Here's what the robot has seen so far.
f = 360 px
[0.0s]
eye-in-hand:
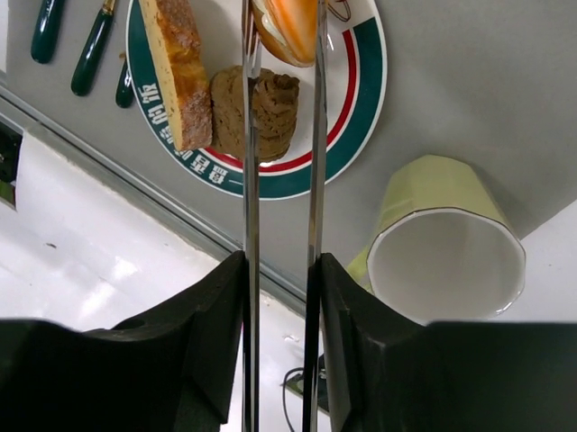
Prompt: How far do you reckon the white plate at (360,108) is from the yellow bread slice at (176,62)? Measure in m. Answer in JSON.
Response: {"answer_m": 0.128}

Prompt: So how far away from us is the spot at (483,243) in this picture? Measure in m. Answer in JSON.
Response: {"answer_m": 0.189}

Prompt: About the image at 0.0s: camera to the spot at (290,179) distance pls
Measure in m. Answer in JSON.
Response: {"answer_m": 0.300}

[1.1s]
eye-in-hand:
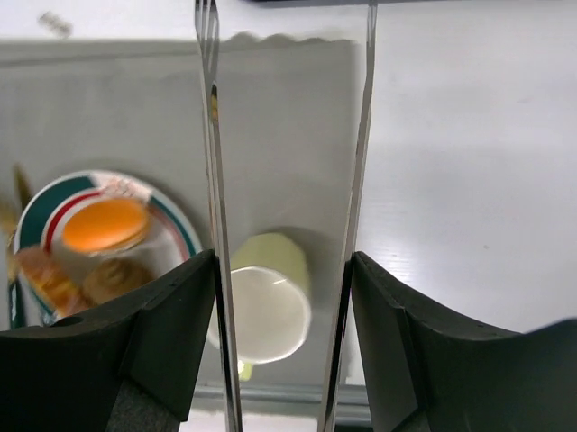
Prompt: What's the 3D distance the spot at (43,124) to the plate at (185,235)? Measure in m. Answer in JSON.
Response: {"answer_m": 0.177}

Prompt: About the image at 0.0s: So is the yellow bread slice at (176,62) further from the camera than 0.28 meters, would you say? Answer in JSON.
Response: {"answer": false}

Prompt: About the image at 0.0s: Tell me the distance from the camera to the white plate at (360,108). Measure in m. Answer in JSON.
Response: {"answer_m": 0.256}

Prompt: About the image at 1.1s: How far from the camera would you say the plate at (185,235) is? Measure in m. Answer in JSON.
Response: {"answer_m": 0.354}

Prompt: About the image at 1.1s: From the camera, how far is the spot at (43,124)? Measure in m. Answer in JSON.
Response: {"answer_m": 0.343}

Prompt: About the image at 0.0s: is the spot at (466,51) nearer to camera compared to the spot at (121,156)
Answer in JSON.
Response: {"answer": true}

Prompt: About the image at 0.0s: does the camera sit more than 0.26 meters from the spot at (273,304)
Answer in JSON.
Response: {"answer": true}

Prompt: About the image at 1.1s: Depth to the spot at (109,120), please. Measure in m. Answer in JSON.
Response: {"answer_m": 0.339}

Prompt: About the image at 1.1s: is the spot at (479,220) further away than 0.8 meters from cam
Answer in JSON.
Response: {"answer": false}

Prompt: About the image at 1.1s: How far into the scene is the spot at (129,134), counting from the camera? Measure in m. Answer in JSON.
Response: {"answer_m": 0.344}

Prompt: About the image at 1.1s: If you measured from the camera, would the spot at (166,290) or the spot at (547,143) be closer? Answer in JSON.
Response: {"answer": "spot at (166,290)"}

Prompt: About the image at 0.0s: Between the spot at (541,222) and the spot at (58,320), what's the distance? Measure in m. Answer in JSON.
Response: {"answer_m": 0.634}

